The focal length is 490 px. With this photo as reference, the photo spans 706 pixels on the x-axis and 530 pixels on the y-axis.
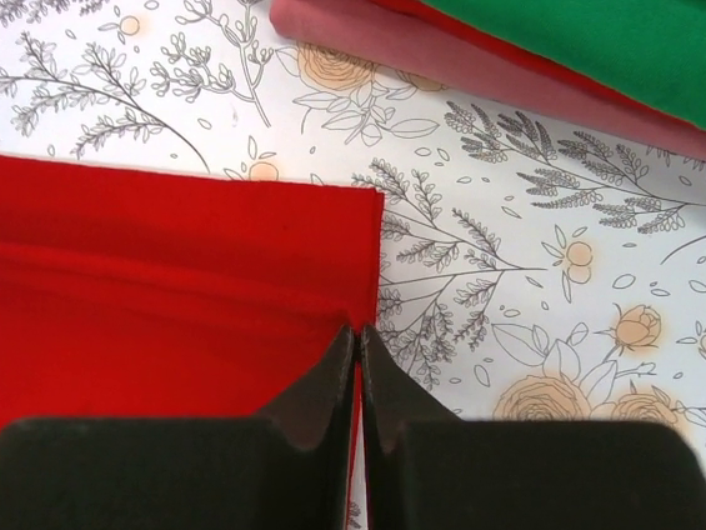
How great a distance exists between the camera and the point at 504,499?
3.0 centimetres

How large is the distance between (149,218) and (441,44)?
13.7 centimetres

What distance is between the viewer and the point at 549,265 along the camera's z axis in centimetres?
20.4

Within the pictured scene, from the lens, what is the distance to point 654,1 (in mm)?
131

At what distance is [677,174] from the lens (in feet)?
0.666

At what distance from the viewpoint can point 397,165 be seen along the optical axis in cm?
21.1

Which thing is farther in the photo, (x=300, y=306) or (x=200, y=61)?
(x=200, y=61)

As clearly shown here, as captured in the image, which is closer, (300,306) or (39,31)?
(300,306)

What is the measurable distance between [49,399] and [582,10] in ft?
0.803

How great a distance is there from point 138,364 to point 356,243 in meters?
0.105

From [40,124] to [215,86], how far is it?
0.082m

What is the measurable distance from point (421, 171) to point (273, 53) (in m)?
0.085

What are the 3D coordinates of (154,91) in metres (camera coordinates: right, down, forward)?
(-0.089, -0.077, 0.221)

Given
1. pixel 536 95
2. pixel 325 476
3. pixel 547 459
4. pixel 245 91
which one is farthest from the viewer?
pixel 245 91

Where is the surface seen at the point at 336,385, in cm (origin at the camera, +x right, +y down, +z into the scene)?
(-0.3, 2.4, 9.7)

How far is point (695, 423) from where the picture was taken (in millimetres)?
194

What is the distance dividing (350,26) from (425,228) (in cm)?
8.6

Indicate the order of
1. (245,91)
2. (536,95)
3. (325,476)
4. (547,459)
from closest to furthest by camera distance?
1. (547,459)
2. (325,476)
3. (536,95)
4. (245,91)

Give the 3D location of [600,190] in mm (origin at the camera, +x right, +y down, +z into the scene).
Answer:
(104, -31, 205)

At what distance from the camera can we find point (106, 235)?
207 millimetres

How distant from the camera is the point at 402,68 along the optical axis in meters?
0.204

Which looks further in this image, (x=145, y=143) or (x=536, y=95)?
(x=145, y=143)

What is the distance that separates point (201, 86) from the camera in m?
0.220
